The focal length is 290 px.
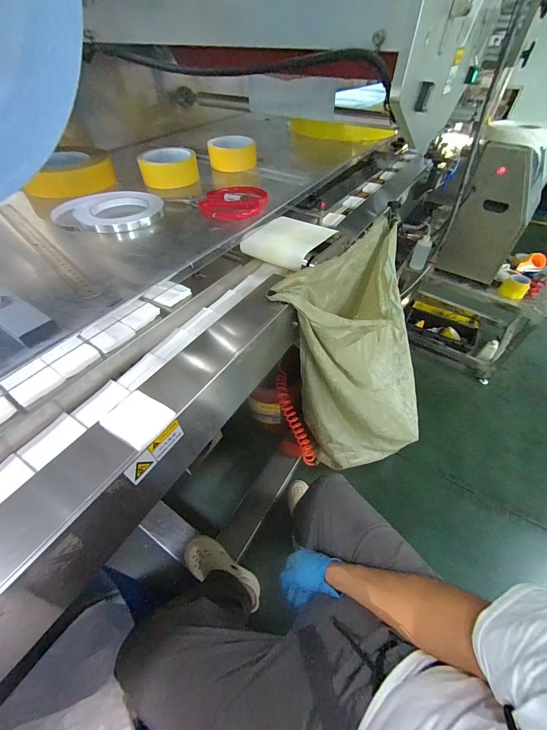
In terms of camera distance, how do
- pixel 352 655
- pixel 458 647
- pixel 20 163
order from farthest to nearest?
pixel 352 655
pixel 458 647
pixel 20 163

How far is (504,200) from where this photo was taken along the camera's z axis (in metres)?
1.142

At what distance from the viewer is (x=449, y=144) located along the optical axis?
5.982 ft

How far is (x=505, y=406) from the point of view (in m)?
1.491

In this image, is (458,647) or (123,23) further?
(123,23)

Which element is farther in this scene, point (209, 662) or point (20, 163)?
point (209, 662)

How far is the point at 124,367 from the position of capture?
590 mm

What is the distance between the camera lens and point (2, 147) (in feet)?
0.684

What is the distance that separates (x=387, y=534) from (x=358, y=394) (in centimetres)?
44.2

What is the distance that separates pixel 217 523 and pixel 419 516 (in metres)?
0.920

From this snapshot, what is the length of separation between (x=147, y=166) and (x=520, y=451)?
5.663 ft

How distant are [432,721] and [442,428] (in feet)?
4.281

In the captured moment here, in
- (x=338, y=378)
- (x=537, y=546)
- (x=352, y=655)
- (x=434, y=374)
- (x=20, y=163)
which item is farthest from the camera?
(x=434, y=374)

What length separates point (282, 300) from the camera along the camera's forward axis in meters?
0.647

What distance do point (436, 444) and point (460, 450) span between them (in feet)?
0.328

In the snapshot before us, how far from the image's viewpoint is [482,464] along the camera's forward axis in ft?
4.343

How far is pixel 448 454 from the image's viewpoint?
1378 mm

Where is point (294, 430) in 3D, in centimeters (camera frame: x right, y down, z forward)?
(8.5, 26.5, 118.6)

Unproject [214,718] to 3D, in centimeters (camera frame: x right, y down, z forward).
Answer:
(-8.6, 51.5, 42.5)

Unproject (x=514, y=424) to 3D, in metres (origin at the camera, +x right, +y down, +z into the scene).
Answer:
(1.173, 0.290, 1.417)

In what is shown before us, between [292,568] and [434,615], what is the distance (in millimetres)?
296

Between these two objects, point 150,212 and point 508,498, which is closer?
point 150,212

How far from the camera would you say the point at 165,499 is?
1058 millimetres
